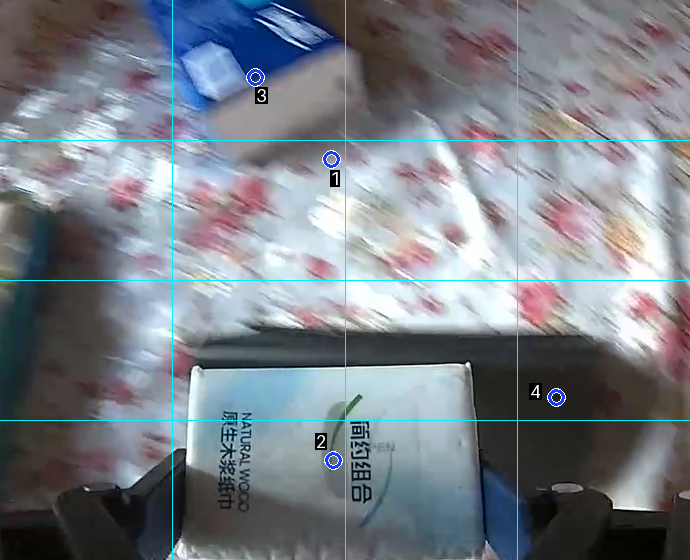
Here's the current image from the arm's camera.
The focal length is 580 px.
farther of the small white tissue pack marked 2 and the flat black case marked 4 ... The flat black case.
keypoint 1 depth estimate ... 34.0 cm.
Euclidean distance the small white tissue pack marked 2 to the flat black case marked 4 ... 15.6 cm.
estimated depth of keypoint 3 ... 30.4 cm.
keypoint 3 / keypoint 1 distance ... 6.7 cm.
